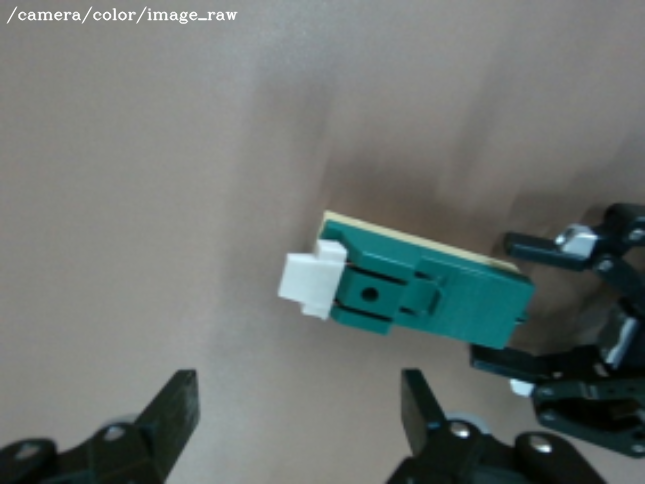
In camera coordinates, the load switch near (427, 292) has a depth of 8 inches.
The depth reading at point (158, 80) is 8 inches.
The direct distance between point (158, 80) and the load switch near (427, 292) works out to 7 inches.
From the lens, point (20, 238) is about 9 inches away.
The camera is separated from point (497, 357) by 9 inches.
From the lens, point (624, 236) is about 7 inches away.
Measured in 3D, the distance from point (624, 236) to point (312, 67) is 7 inches.
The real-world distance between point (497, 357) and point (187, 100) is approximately 9 inches.
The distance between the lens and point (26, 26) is 8 inches.
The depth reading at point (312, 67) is 8 inches.
